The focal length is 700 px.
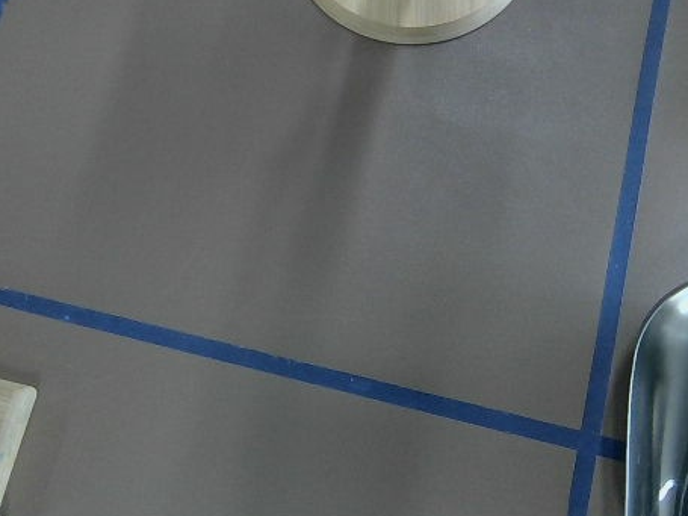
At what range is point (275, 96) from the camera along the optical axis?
0.415 meters

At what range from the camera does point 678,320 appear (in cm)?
33.9

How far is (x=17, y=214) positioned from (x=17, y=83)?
0.083 meters

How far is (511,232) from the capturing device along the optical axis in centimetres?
38.8

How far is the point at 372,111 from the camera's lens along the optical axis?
1.340 ft

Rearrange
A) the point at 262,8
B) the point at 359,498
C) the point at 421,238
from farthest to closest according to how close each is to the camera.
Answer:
the point at 262,8, the point at 421,238, the point at 359,498

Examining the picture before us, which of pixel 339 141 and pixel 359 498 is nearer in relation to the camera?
pixel 359 498

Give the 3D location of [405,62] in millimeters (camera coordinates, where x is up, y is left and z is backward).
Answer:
(117, -37, -413)

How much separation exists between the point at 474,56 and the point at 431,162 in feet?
0.235

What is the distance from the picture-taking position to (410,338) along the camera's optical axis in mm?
381

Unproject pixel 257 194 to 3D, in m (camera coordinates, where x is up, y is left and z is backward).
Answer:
(0.037, 0.050, -0.403)

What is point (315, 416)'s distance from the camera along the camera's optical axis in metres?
0.376

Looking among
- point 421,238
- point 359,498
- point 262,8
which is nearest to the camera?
point 359,498

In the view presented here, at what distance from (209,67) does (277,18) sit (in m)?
0.052

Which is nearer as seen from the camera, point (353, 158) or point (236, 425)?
point (236, 425)

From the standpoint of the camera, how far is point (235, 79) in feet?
1.374

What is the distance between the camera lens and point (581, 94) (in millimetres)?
401

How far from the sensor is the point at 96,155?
0.415m

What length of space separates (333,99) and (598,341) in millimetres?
203

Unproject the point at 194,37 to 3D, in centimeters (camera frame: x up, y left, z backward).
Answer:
(13.6, 9.2, -42.7)

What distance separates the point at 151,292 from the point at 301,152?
116 millimetres

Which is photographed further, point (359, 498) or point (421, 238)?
point (421, 238)

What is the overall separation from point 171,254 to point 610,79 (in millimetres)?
274
